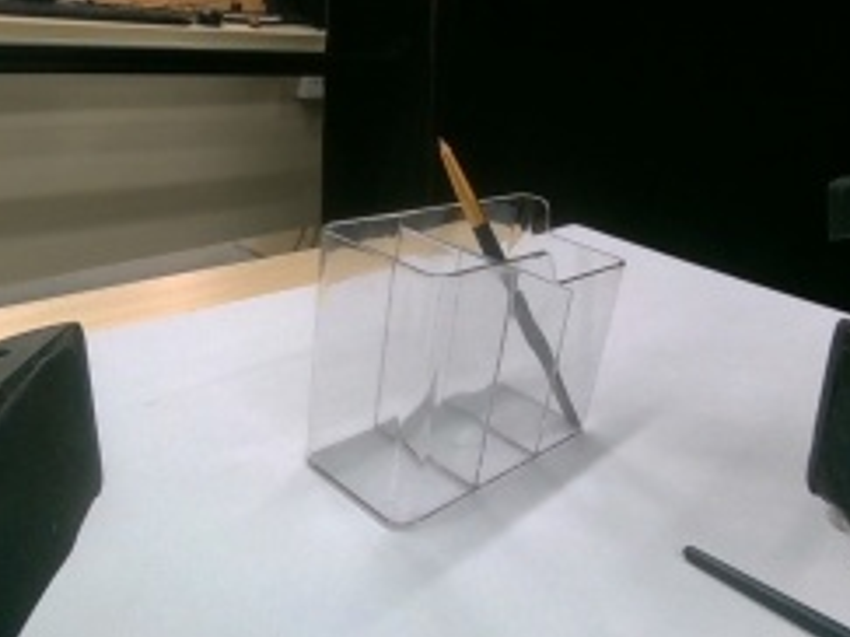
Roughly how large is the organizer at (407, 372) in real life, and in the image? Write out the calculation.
Actual span: about 11.3 cm
Edges: (456, 499), (472, 233)
Span in the image = sqrt((472 - 456)^2 + (499 - 233)^2) = 266 px
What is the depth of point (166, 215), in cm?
172.9
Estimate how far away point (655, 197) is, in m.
1.313
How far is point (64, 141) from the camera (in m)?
1.501
